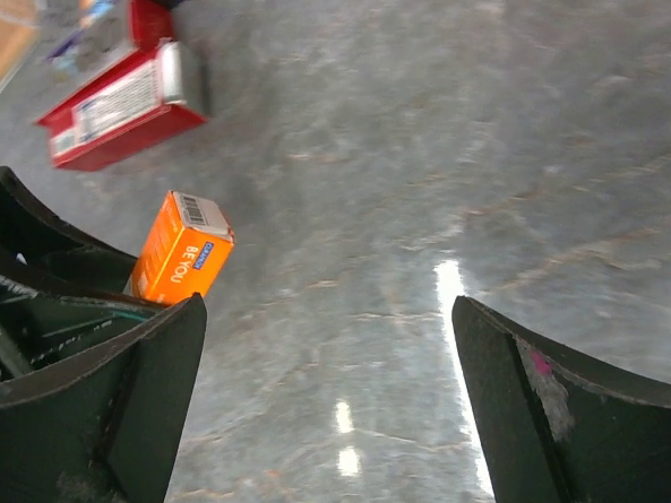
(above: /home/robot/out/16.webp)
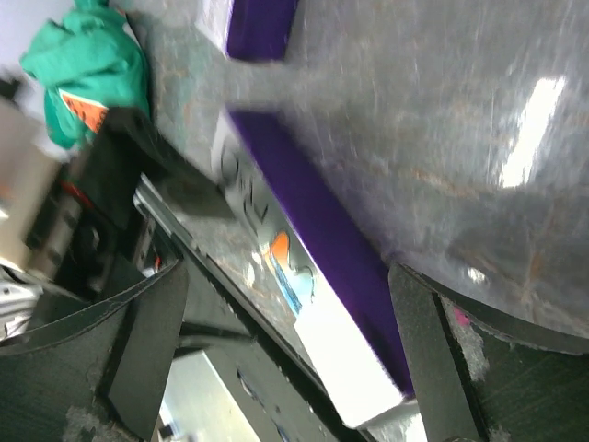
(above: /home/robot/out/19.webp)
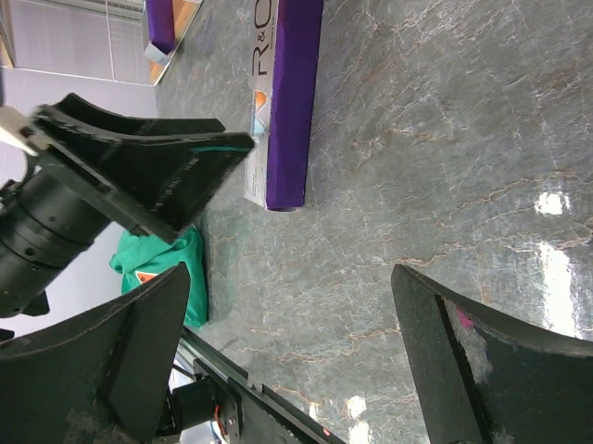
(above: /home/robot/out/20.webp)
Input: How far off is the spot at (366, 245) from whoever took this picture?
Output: 0.272m
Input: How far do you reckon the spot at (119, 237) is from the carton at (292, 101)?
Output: 0.628m
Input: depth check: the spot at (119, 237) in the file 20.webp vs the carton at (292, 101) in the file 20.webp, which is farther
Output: The spot at (119, 237) in the file 20.webp
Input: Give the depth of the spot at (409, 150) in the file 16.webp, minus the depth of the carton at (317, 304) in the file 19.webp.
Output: 0.073m
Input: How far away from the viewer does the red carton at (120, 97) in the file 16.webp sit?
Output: 0.343m
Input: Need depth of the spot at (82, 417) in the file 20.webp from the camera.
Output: 0.074m
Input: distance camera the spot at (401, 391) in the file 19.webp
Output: 0.137m
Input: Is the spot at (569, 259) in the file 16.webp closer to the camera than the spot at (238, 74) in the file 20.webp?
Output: Yes
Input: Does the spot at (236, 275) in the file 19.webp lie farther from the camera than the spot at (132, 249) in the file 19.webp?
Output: Yes
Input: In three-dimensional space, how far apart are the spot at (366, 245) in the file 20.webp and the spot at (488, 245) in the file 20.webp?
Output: 0.094m
